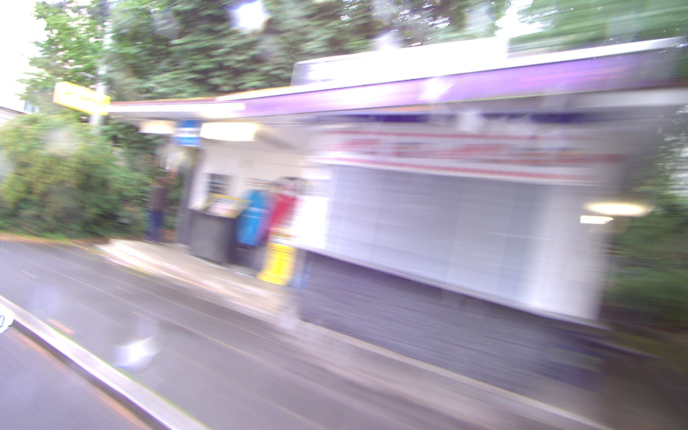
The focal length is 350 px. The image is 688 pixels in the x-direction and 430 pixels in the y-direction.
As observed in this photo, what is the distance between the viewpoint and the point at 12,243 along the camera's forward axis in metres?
7.60

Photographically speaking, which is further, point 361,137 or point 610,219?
point 610,219

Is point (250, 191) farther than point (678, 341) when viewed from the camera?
Yes

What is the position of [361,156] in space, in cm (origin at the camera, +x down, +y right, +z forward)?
(-91, 22, 488)

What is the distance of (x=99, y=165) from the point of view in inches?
390

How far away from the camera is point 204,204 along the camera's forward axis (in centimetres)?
876

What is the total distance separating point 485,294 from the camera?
379 centimetres

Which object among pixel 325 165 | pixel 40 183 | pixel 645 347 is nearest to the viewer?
pixel 325 165

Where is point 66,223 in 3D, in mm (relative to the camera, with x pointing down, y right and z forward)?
(-44, -7462, 9438)

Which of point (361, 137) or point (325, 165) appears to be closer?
point (361, 137)

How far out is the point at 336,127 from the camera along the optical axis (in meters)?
4.16

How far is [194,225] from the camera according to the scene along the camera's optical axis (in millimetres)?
8538

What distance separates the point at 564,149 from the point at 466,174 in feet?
3.21

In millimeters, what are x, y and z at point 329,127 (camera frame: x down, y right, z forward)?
(-1145, -191, 4330)

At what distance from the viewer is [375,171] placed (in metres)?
4.76

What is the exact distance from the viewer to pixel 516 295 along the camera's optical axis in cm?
368

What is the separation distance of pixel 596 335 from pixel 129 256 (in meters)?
9.93

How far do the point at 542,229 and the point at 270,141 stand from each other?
5.06 meters

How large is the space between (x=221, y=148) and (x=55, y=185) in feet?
12.9

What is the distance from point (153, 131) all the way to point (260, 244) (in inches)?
126

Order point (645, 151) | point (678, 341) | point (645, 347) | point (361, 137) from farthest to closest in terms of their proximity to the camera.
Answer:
point (645, 347) → point (678, 341) → point (361, 137) → point (645, 151)

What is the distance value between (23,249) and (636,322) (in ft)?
40.8

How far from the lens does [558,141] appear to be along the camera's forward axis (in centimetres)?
357
